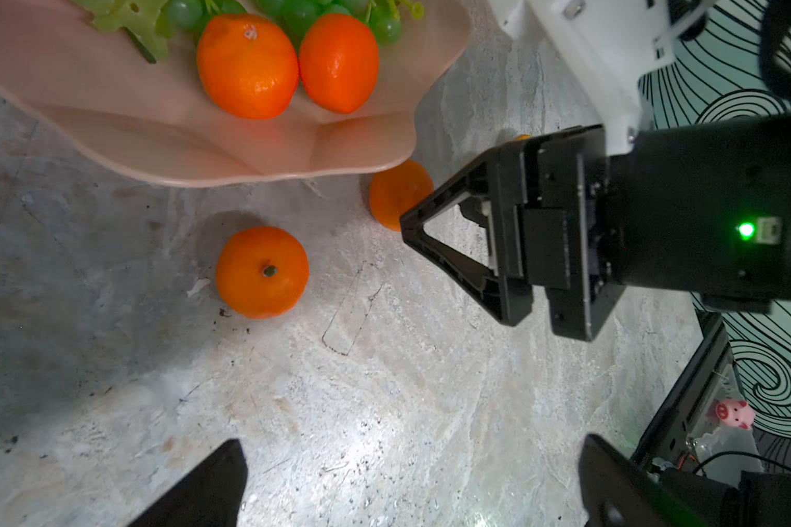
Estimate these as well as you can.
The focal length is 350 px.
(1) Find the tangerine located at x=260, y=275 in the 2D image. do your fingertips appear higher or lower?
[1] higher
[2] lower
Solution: [2] lower
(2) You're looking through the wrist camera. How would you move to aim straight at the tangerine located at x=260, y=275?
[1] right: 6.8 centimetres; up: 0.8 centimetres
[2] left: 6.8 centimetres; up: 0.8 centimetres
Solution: [2] left: 6.8 centimetres; up: 0.8 centimetres
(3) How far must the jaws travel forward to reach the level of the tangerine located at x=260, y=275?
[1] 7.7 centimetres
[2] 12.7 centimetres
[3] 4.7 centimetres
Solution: [1] 7.7 centimetres
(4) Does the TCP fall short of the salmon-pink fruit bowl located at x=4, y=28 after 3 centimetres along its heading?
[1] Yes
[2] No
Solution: [1] Yes
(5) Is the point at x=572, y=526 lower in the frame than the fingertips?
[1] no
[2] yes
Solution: [2] yes
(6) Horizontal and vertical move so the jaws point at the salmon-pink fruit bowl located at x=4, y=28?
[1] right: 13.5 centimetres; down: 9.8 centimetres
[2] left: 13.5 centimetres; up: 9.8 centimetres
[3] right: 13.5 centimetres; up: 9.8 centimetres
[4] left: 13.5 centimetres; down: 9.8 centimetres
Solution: [2] left: 13.5 centimetres; up: 9.8 centimetres
